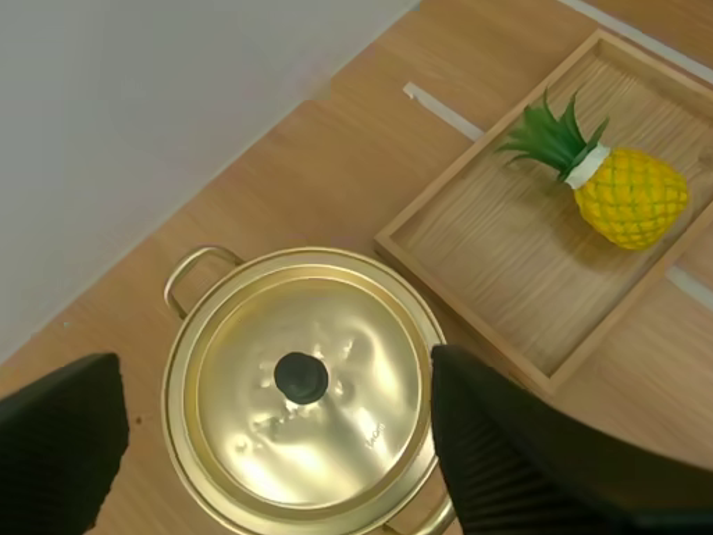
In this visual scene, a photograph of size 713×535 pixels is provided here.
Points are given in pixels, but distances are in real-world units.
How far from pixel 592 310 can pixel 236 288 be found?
24.1 cm

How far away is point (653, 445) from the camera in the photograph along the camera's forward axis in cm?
34.9

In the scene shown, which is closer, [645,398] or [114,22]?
[114,22]

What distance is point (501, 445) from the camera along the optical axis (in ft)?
0.264

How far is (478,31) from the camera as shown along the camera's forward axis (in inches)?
18.99

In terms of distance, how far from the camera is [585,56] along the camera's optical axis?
44.0 centimetres

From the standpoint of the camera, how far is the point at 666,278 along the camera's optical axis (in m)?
0.386

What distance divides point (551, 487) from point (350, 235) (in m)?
0.364

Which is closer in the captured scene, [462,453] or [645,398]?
[462,453]

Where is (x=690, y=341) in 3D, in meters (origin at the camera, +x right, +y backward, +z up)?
(0.225, -0.370, -0.050)

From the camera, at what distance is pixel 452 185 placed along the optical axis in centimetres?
41.7

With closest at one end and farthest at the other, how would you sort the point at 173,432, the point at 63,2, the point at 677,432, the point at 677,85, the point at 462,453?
the point at 462,453 → the point at 63,2 → the point at 173,432 → the point at 677,432 → the point at 677,85

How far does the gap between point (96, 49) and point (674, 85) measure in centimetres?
41.4

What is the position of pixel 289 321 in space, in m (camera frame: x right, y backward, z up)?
(-0.041, -0.328, -0.033)

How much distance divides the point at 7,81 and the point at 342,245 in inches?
9.50

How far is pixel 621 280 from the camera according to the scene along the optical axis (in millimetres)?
381

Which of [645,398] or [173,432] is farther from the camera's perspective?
[645,398]

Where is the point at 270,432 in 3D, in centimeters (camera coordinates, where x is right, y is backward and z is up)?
(-4.9, -30.3, -9.3)

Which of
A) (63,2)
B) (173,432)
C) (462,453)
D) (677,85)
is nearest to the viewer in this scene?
(462,453)

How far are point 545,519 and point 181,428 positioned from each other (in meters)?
0.278

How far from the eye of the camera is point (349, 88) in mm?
476

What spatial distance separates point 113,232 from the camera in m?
0.412

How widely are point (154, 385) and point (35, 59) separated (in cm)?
23.3
